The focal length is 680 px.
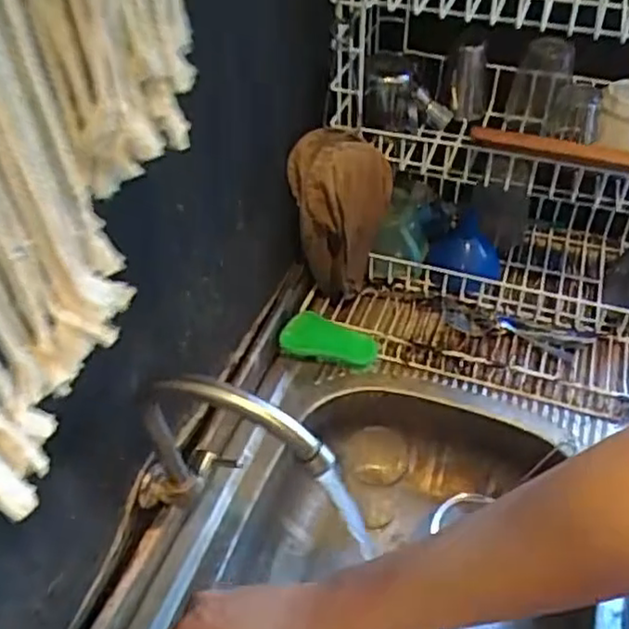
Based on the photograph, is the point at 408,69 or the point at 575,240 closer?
the point at 408,69

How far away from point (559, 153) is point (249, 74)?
1.448 feet

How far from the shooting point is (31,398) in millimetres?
371

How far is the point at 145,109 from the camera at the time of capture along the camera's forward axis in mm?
365

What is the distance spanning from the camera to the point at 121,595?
633 millimetres

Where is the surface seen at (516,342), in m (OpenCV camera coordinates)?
(0.264, 0.037, 0.886)

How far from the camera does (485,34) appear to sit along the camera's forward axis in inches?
32.10

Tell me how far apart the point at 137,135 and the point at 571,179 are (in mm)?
574

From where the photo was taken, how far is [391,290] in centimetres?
94.3

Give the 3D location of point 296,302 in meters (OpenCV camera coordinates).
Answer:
(-0.024, -0.015, 0.895)

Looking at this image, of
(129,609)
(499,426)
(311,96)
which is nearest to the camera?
(129,609)

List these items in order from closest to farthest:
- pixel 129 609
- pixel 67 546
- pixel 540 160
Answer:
pixel 67 546 < pixel 129 609 < pixel 540 160

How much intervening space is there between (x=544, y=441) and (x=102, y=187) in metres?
0.62

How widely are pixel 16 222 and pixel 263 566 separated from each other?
0.62 metres

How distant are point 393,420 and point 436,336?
0.12 m

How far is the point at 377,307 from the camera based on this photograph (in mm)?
939

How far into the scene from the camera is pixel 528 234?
1032 millimetres

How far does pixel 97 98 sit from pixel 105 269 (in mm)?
96

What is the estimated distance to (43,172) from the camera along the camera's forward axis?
0.33 metres

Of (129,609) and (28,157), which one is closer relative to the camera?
(28,157)

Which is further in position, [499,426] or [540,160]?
[499,426]

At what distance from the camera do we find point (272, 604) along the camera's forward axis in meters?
0.42

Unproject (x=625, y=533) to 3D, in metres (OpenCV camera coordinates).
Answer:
(0.176, 0.124, 0.386)
